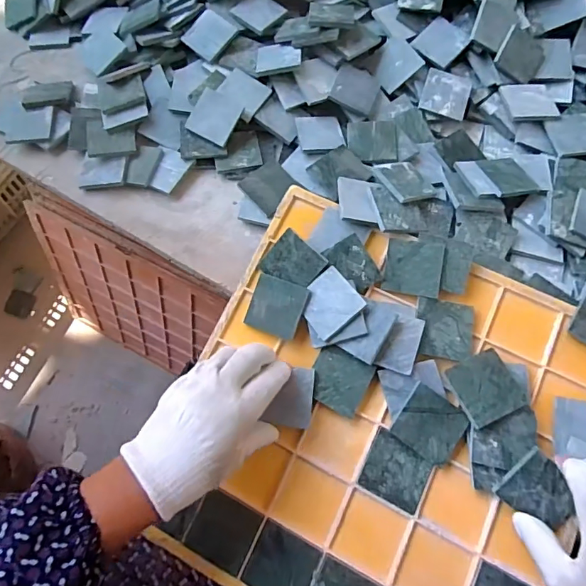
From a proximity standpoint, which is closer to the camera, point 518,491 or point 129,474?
point 129,474

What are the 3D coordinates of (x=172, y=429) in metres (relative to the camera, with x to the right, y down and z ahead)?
(-0.087, 0.096, 0.344)

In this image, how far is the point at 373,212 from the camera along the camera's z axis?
44.0 centimetres

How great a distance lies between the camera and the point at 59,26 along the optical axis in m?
0.534

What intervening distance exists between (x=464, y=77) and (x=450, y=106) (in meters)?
0.042

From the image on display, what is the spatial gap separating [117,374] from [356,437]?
609 mm

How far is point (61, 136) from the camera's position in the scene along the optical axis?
48.0cm

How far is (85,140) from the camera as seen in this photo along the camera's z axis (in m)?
0.477

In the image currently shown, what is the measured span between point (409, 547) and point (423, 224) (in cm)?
27.2

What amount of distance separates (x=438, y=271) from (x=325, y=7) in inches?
12.43

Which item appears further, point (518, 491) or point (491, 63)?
point (491, 63)

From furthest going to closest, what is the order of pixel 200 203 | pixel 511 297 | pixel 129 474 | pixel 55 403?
pixel 55 403 → pixel 200 203 → pixel 511 297 → pixel 129 474

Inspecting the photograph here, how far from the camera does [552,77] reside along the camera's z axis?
20.67 inches

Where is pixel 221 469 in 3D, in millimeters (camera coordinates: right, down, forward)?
(-52, 125, 352)

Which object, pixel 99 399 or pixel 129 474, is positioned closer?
pixel 129 474

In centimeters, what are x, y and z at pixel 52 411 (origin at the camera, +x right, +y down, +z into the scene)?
(-44.1, 21.5, 86.7)

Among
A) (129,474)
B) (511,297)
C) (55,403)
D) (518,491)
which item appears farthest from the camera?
(55,403)

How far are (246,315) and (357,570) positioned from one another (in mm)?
220

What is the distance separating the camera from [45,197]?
0.610m

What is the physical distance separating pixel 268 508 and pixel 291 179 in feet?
0.995

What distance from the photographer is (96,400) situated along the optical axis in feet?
2.894

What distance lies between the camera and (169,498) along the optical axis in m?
0.329

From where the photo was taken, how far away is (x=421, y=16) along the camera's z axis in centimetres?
51.4
